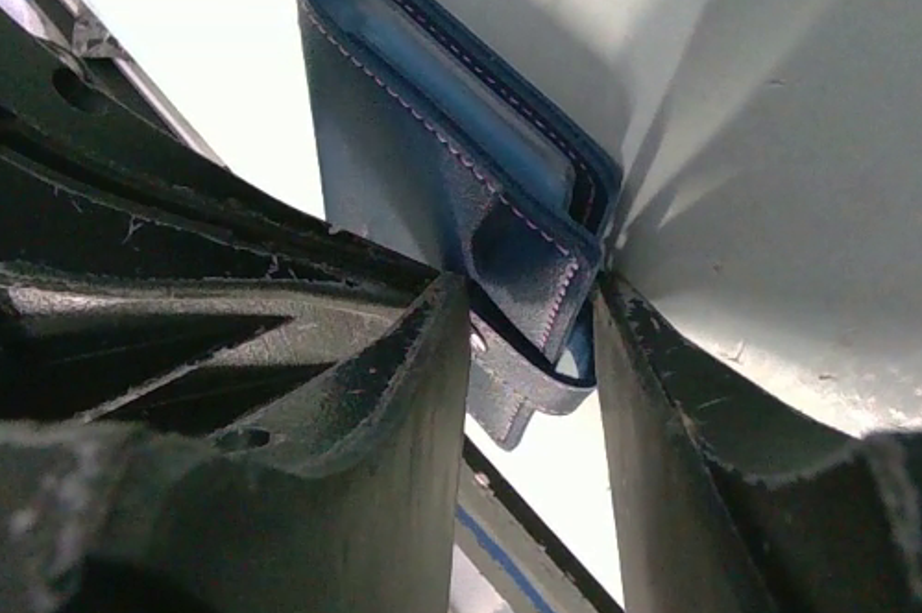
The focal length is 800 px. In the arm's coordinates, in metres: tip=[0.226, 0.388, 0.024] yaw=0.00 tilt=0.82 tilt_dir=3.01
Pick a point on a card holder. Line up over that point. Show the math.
Card holder: at (472, 180)
Where the gripper would land: (532, 285)
Error right in the picture ≈ -0.008 m
Error up in the picture ≈ 0.026 m
Picture right, in the arm's axes = (cos(yaw), sin(yaw)) = (cos(0.00), sin(0.00)) = (1.000, 0.000)
Picture up, in the arm's axes = (-sin(yaw), cos(yaw)) = (0.000, 1.000)
Move = error right · picture right + error up · picture up = -0.008 · (1.000, 0.000) + 0.026 · (0.000, 1.000) = (-0.008, 0.026) m
Target = tip + move = (0.226, 0.388) + (-0.008, 0.026) = (0.218, 0.414) m
Length of the move = √((-0.008)² + 0.026²) = 0.027 m
Lined up before moving (within 0.02 m)? 0.027 ≥ 0.02, so no
